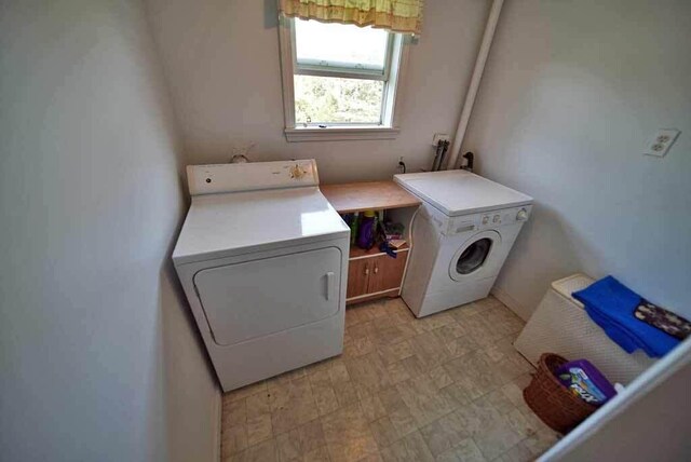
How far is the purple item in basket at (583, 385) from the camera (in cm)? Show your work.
Edges: (563, 362), (606, 402)
Actual size ≈ 30.0 cm
Size in pixels = sqrt((606 - 563)^2 + (402 - 362)^2) = 59 px
Focal length ≈ 240 px
Depth = focal length * actual size / size in pixels = 240 * 30.0 / 59 = 122.0 cm
